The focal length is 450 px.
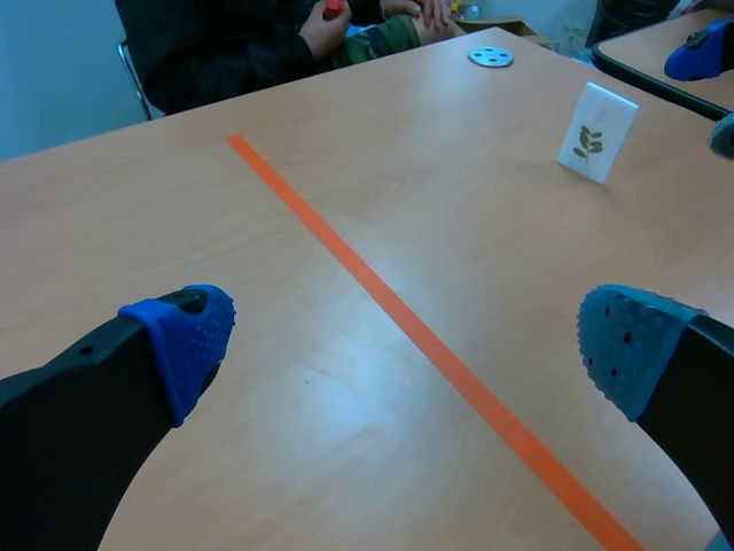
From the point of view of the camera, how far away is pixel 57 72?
2.945ft

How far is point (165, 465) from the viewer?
0.293 m

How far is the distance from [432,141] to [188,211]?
0.295 metres

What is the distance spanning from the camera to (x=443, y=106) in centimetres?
60.8

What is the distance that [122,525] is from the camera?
0.885 feet

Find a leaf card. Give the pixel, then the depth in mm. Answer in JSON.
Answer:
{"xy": [596, 131], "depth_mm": 487}

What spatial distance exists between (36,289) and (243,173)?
0.735 ft

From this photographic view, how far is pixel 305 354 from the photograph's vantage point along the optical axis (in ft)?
1.152

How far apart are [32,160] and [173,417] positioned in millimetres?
557

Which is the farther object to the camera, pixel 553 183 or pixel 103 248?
pixel 553 183

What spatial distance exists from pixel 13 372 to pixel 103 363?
0.346m

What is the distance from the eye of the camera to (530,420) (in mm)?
322

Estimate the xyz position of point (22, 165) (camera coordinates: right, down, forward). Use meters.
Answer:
(-0.386, -0.132, 0.494)

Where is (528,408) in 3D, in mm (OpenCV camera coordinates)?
(114, 90, 328)

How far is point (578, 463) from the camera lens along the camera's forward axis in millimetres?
303

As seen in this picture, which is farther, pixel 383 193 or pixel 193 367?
pixel 383 193

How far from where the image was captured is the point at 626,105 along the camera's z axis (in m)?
0.451

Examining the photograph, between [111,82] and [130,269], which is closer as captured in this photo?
[130,269]
